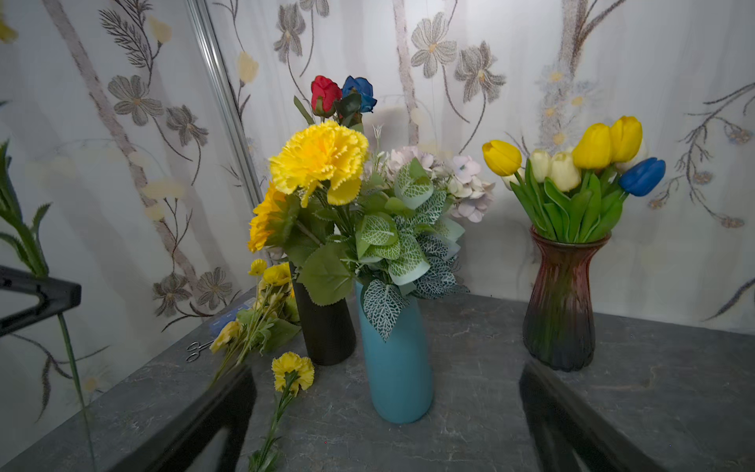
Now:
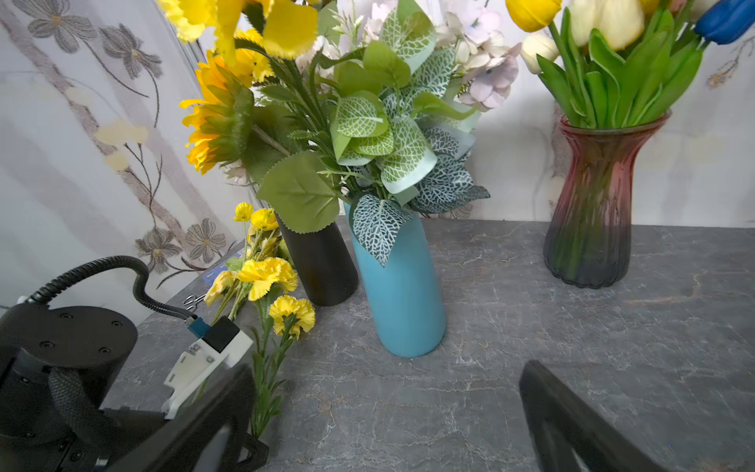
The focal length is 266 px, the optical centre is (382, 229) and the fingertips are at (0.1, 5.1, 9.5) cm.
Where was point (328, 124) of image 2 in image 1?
[354, 231]
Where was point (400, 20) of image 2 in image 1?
[411, 174]
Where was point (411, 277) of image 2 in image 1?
[406, 350]
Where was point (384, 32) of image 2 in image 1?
[399, 175]
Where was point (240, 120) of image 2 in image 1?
[290, 220]
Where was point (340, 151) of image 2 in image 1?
[361, 252]
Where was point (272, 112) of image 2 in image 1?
[310, 209]
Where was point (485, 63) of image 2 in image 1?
[469, 195]
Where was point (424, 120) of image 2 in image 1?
[423, 232]
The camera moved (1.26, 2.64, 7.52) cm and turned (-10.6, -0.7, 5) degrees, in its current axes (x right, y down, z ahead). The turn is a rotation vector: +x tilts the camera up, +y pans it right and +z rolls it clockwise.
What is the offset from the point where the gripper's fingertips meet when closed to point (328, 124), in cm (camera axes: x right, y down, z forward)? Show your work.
In image 1: (354, 231)
Lens distortion: small, but non-square pixels can throw off triangulation
Depth ~ 22.0 cm
Right of the camera ~ -4.5 cm
Down from the camera ~ -8.1 cm
From the fingertips = (right, down, depth) - fingertips = (-4.5, -8.1, 22.0) - (0.1, 5.1, 9.5) = (-4.6, -13.2, 12.5) cm
If I closed now, would that point be between the fingertips? no
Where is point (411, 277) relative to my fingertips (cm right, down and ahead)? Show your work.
In image 1: (406, 350)
Lens distortion: small, but non-square pixels can throw off triangulation
Depth ~ 28.9 cm
Right of the camera ~ 3.1 cm
Down from the camera ~ 4.8 cm
From the fingertips = (right, down, depth) - fingertips = (3.1, 4.8, 28.9) - (0.1, 5.1, 9.5) = (3.0, -0.3, 19.4) cm
If I closed now, would that point be between the fingertips? no
